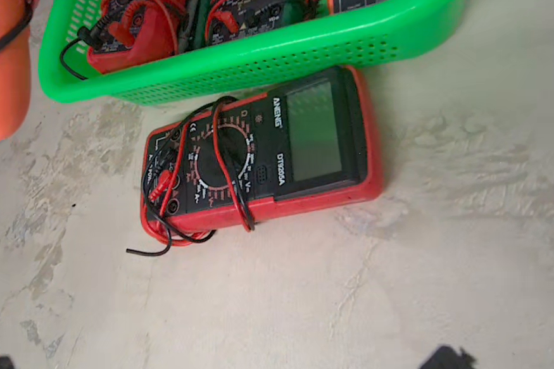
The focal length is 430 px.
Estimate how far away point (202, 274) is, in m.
0.34
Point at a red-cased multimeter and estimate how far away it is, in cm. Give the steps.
Position in the image: (298, 135)
Edge pixels: (244, 99), (268, 219)
Apparent size = √((268 − 244)² + (219 − 99)²) = 122 px
True size ≈ 8.5 cm
Distance = focal length × true size / apparent size = 430 × 8.5 / 122 = 30.0 cm
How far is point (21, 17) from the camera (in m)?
0.19
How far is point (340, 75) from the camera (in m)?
0.28
